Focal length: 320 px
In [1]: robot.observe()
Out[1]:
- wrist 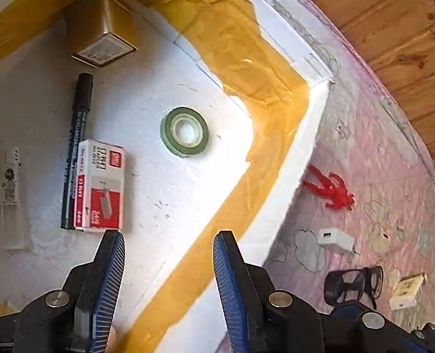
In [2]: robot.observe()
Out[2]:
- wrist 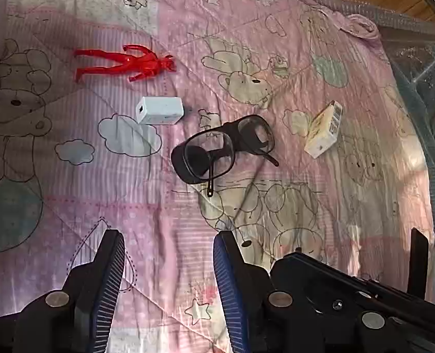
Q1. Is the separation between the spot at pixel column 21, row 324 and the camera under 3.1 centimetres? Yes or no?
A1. No.

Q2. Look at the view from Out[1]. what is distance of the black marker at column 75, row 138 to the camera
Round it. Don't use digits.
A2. Twenty-four centimetres.

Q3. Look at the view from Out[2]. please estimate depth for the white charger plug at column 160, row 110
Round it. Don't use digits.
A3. Thirty-two centimetres.

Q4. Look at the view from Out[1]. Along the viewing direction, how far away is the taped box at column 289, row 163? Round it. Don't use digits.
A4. Twenty-three centimetres.

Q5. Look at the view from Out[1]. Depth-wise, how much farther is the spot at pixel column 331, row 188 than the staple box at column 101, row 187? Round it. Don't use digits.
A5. Eighteen centimetres.

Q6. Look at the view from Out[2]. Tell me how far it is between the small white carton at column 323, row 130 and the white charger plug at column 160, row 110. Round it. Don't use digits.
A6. Twenty-three centimetres.

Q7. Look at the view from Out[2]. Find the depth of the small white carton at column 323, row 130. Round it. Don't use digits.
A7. Forty-two centimetres.

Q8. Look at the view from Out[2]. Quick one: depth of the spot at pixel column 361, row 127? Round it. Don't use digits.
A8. Fifty-seven centimetres.

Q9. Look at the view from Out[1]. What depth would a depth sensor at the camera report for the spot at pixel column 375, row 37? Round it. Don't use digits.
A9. Fifty centimetres.

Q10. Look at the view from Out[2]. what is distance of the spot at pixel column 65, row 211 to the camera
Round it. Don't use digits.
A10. Twenty-six centimetres.

